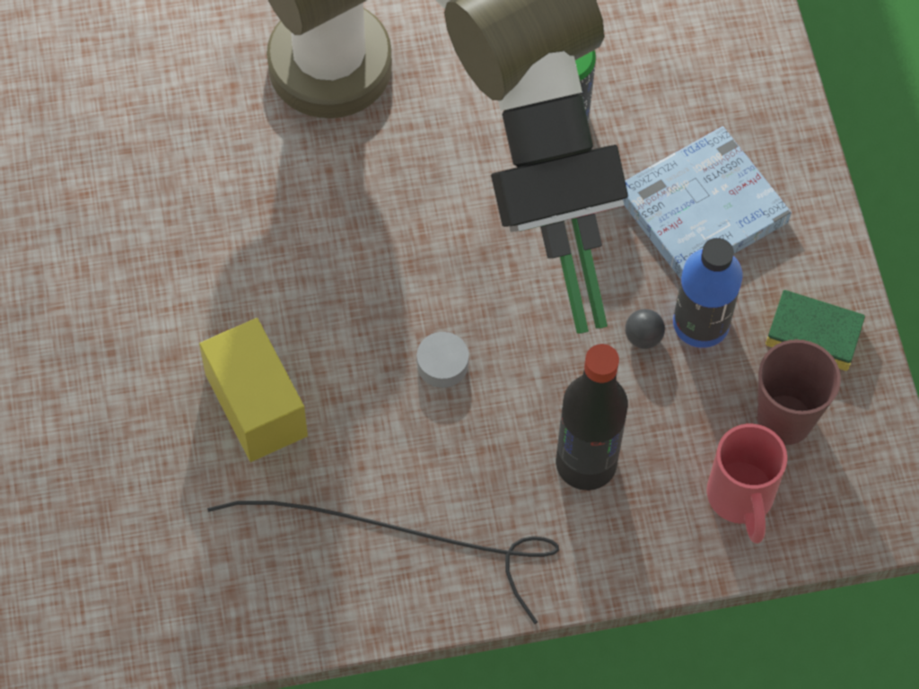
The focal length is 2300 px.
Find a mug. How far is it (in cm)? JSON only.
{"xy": [747, 476], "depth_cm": 222.3}
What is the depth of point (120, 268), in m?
2.319
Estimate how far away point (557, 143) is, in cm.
203.6
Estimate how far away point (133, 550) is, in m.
2.187
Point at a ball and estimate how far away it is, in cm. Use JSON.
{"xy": [644, 328], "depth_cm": 225.3}
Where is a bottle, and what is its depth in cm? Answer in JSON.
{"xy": [592, 422], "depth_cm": 208.6}
